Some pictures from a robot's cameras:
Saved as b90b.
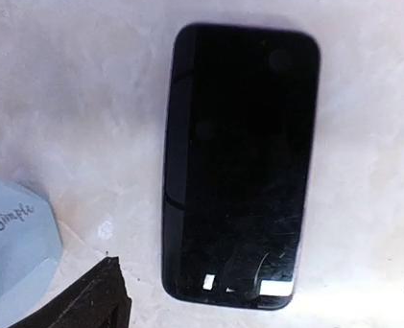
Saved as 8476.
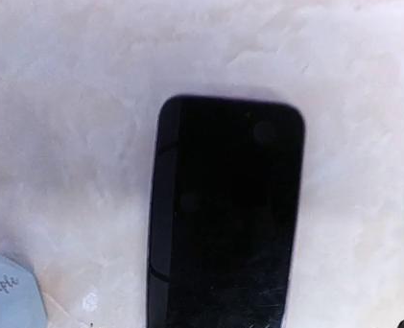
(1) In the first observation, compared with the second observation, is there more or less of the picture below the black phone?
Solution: more
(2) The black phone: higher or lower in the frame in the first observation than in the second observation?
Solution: higher
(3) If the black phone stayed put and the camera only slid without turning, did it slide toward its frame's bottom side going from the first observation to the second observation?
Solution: no
